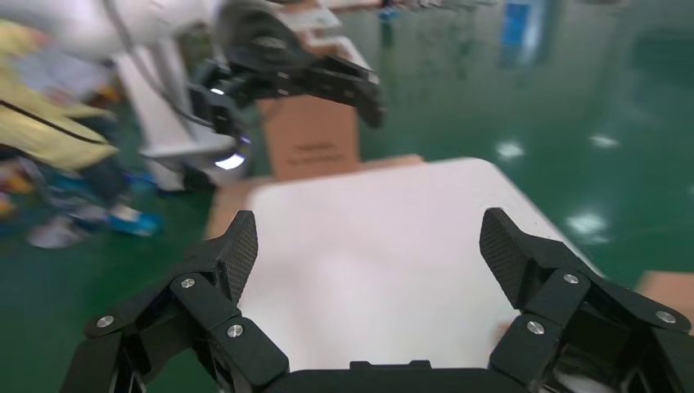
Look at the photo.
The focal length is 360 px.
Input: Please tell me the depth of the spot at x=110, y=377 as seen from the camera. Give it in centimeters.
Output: Approx. 7 centimeters
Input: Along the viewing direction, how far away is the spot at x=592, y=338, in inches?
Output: Approx. 4 inches
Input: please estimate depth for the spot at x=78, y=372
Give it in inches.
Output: Approx. 3 inches
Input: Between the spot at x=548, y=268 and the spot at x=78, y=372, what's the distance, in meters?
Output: Approx. 0.12 meters
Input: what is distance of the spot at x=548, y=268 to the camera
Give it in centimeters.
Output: Approx. 11 centimeters
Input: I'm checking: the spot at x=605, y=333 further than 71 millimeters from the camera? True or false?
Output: True
